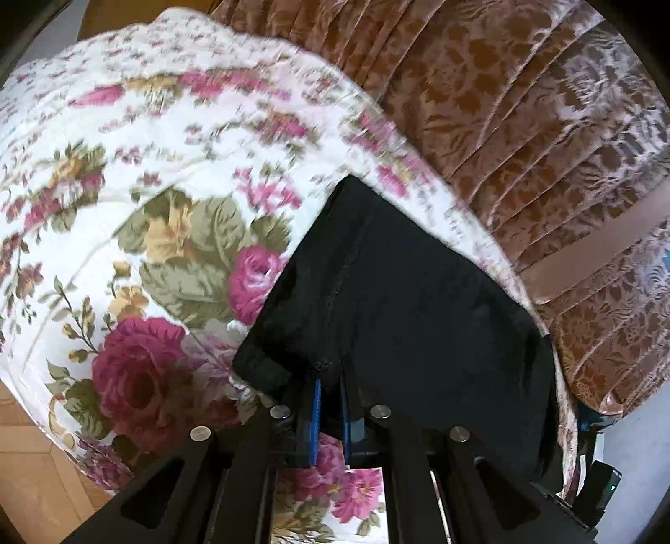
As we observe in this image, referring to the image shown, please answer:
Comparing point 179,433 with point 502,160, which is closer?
point 179,433

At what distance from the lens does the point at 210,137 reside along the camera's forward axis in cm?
17.4

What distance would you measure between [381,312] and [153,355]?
0.140 m

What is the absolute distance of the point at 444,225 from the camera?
0.344 m

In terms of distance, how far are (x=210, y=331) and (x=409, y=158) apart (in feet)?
1.412

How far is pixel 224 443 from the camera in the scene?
6.3 cm

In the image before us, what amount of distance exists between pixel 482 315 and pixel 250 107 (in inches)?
13.25

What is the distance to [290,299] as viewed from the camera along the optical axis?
143 millimetres

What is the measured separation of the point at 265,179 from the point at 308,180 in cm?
4.9

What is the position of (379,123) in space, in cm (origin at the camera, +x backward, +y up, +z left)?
(-39.4, 30.8, -9.1)

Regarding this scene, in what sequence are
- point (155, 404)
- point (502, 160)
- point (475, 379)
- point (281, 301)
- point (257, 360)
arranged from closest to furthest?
point (155, 404) → point (257, 360) → point (281, 301) → point (475, 379) → point (502, 160)

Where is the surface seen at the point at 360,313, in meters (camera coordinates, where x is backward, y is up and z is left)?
(-0.164, -0.014, -0.020)

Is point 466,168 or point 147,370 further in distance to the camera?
point 466,168

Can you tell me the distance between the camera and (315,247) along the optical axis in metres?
0.168

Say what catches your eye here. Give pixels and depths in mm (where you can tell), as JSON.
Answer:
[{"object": "wooden parquet floor", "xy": [38, 481]}, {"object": "brown curtain", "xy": [523, 104]}, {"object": "floral quilt", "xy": [126, 175], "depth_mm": 113}]

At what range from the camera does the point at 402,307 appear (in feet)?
0.605

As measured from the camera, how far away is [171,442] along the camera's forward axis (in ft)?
0.277

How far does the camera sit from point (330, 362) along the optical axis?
0.442 ft
